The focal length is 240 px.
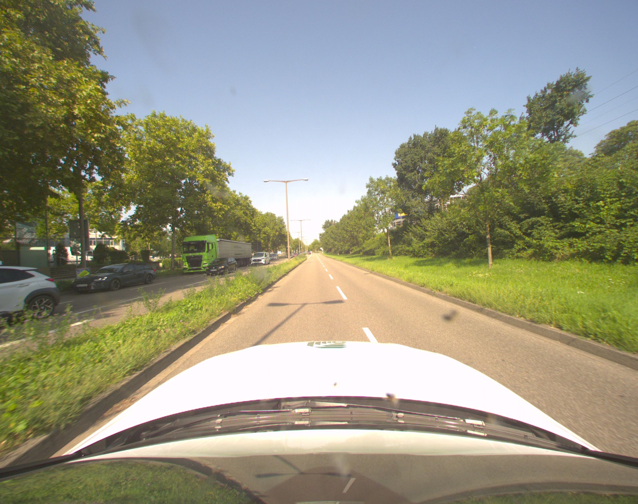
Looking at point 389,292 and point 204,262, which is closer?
point 389,292

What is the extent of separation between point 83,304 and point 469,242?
20.3m

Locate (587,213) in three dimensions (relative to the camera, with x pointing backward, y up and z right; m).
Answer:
(-10.41, 1.58, 11.50)

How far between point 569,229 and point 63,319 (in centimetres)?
1954

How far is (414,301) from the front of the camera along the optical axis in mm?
7246

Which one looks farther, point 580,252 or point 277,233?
point 277,233

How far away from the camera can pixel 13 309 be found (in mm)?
5892

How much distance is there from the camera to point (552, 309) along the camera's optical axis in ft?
14.8

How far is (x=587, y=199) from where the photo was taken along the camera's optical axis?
1102cm

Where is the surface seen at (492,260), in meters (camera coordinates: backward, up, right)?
(-13.45, -0.56, 9.52)

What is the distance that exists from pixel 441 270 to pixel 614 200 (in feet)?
23.7

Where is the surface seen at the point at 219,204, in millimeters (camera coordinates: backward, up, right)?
(-23385, 4459, -10201)

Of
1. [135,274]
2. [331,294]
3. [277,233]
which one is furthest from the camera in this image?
[277,233]

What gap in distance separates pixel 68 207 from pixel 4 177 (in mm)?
33228

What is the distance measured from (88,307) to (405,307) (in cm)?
1051

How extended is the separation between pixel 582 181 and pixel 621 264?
5428 millimetres

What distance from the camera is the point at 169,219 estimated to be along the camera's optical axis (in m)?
20.2

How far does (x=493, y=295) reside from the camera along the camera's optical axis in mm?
5816

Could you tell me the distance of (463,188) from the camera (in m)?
13.1

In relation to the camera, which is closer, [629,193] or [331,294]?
[331,294]

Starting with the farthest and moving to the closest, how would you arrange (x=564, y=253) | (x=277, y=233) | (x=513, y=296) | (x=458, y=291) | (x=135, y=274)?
(x=277, y=233)
(x=135, y=274)
(x=564, y=253)
(x=458, y=291)
(x=513, y=296)

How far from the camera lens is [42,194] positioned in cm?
1275

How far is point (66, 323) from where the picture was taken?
19.1 ft
